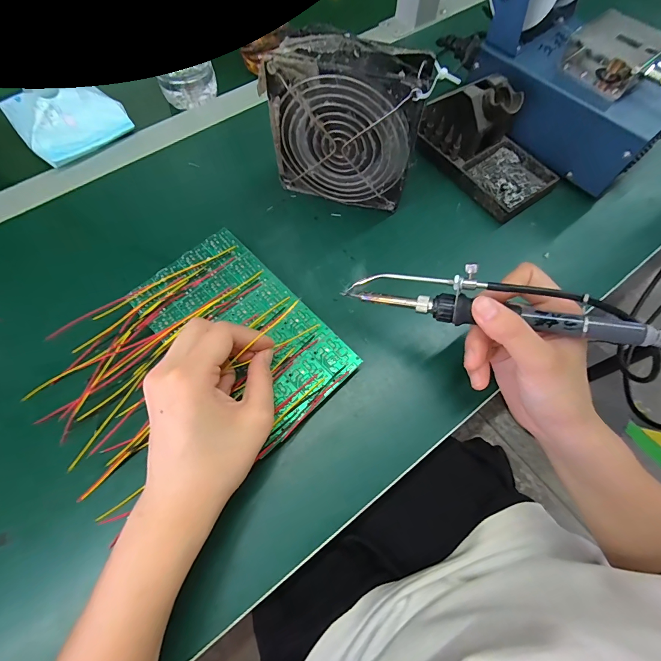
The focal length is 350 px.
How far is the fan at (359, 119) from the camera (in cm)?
29.7
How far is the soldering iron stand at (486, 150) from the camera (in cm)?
32.9
